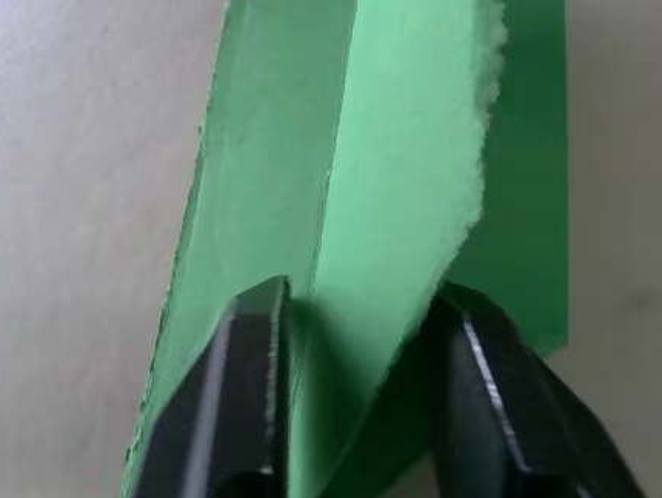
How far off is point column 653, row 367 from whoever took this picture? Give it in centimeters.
10 cm.
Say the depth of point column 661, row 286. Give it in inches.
4 in.
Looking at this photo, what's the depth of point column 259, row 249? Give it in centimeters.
12 cm.
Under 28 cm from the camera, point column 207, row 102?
Yes.
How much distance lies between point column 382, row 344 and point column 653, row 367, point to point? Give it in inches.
2 in.
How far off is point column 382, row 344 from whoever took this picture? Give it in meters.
0.08 m.
